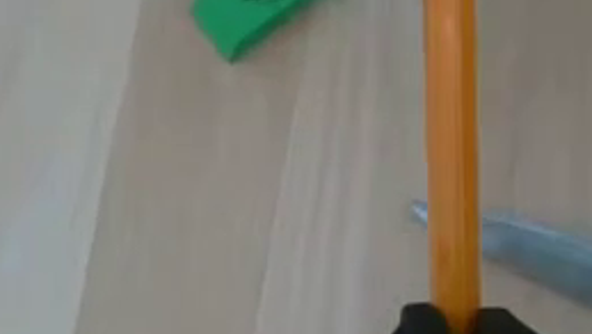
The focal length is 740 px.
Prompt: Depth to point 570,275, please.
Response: Its depth is about 16 cm.

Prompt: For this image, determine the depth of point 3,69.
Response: That's 22 cm.

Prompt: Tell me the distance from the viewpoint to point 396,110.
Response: The camera is 19 cm from point 396,110.

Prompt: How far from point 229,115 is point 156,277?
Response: Roughly 5 cm.

